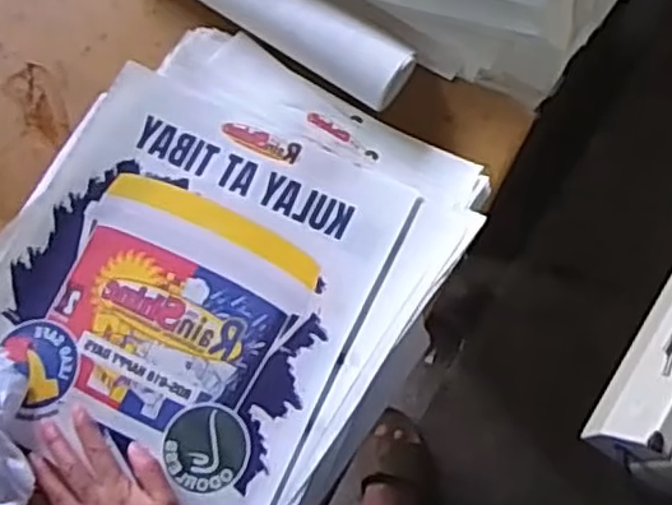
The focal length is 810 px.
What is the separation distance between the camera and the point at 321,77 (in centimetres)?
77.5

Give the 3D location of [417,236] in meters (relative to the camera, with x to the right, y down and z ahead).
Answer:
(0.073, -0.015, 0.729)

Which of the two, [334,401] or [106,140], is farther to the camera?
[106,140]

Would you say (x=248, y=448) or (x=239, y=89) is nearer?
(x=248, y=448)

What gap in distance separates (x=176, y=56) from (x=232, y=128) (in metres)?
0.096

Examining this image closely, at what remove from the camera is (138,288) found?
724 mm

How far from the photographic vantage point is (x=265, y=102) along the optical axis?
2.550 feet

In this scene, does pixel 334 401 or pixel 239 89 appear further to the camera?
pixel 239 89

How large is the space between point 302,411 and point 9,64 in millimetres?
452

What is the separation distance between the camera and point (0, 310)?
0.718 metres

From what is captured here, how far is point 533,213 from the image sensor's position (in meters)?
1.437

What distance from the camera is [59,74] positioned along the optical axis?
31.65 inches

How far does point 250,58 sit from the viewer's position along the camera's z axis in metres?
0.793

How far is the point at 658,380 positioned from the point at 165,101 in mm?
498

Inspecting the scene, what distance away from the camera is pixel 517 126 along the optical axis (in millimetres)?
773

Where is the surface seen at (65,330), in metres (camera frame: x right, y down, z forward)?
(-0.238, 0.069, 0.714)

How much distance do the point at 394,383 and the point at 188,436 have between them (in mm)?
181

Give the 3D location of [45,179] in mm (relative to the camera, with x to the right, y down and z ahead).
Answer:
(-272, -69, 755)

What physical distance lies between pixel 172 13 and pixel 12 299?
325 mm

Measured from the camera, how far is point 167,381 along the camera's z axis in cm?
69.8

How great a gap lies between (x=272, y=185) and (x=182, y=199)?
0.084 metres
